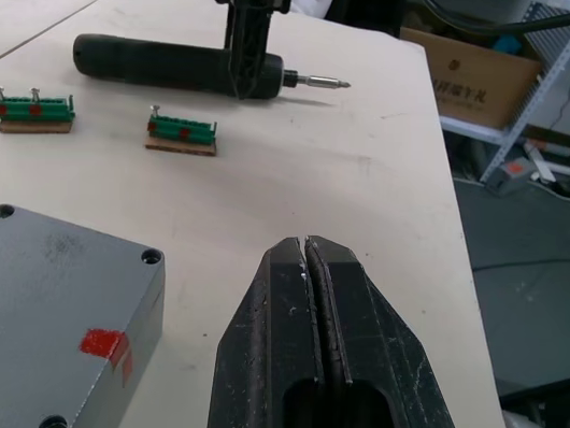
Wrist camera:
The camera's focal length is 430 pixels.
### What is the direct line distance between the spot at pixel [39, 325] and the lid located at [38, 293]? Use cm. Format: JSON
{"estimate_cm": 1.3}

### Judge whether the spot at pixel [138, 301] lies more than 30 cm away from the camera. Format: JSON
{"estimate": false}

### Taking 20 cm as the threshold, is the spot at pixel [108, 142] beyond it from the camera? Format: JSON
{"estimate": true}

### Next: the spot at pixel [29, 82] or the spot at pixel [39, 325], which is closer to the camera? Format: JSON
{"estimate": "spot at pixel [39, 325]"}

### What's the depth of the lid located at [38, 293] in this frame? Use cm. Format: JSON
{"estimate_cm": 13.9}

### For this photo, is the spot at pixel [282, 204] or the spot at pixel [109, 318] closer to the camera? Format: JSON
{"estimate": "spot at pixel [109, 318]"}

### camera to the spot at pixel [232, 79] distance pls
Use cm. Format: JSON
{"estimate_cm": 32.9}

